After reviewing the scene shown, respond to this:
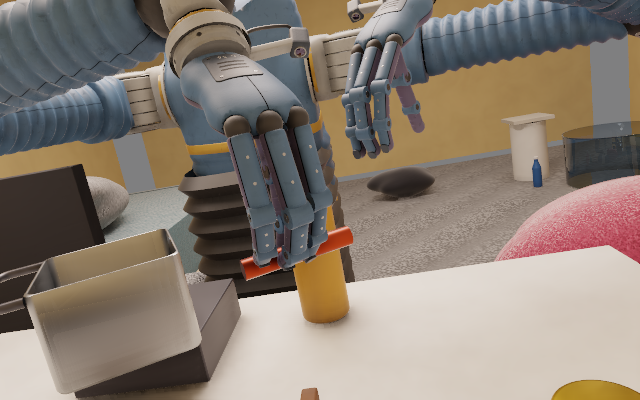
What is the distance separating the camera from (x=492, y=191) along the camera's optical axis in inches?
148.05

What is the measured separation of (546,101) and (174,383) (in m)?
5.696

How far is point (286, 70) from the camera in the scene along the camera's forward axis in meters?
0.939

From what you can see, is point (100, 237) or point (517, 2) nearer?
point (517, 2)

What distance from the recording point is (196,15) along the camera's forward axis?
0.337m

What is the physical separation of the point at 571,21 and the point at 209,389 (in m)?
0.786

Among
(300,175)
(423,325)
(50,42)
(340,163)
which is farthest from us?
(340,163)

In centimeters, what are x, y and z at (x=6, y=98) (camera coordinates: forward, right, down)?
(42.9, -29.1, -9.4)

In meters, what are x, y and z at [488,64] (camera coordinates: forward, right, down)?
(5.224, 1.901, -1.529)

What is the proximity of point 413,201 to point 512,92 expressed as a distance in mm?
2324

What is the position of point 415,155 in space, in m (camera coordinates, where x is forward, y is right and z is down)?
(5.509, 1.136, -0.529)

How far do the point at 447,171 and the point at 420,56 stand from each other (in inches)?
161.36

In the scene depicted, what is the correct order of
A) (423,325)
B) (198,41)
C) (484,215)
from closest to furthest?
(198,41)
(423,325)
(484,215)

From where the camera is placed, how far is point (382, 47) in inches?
18.49

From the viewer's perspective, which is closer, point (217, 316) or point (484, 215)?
point (217, 316)

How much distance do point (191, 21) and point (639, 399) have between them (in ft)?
1.274

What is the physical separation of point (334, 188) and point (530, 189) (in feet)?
9.924

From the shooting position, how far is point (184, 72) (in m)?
0.337

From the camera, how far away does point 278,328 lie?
0.529 metres

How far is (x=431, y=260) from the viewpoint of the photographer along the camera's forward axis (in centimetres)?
260.2

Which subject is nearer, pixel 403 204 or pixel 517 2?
pixel 517 2

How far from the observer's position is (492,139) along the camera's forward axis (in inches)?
213.14

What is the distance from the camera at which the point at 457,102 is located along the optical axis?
5.340 metres
